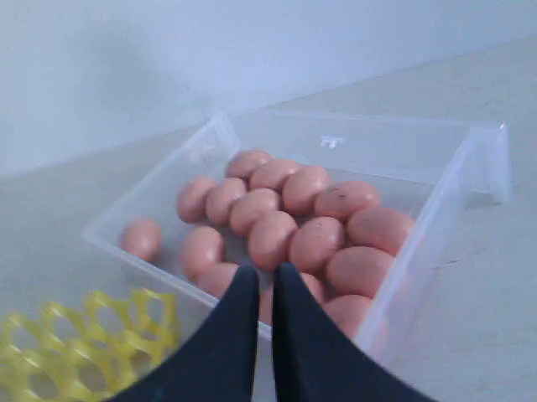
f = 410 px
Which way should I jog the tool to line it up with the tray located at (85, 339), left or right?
Left.
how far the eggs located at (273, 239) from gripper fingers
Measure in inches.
9.3 in.
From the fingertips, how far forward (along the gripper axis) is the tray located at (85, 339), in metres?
0.185 m.
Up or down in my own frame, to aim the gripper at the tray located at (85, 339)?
Down.
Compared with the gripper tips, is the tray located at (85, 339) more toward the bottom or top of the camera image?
Bottom.
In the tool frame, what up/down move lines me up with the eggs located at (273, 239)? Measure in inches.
3.8 in down.
